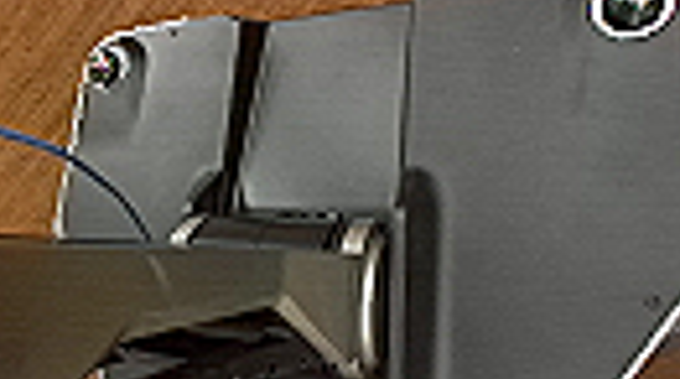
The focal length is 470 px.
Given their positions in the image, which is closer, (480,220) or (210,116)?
(480,220)

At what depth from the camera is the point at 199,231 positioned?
1.262 ft

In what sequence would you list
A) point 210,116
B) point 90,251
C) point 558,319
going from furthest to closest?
point 210,116, point 558,319, point 90,251

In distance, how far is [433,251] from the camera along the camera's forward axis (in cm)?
39.5

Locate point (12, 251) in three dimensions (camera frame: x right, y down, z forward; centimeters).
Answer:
(-9.4, 1.8, 13.0)

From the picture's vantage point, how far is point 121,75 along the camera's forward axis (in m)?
0.55

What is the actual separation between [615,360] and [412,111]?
0.25 meters

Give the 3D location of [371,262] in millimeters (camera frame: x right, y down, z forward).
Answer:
(22, 53, 338)

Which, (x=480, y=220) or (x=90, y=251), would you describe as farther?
(x=480, y=220)

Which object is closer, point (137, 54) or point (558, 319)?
point (558, 319)

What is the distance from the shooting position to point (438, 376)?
1.226ft

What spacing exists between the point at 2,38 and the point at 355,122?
906 mm

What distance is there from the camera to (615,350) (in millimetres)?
359

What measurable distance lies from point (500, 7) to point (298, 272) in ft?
1.01

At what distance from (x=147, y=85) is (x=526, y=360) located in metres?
0.48

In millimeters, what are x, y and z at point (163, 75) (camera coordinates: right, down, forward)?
(-204, -132, 535)

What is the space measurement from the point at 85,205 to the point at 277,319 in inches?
14.77

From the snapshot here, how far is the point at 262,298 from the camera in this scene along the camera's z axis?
0.786ft

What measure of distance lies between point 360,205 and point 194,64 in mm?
250

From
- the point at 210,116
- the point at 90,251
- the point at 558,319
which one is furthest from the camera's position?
the point at 210,116

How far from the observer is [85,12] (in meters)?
0.90

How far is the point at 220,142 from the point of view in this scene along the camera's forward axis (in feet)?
1.62

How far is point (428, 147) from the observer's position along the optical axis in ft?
1.37
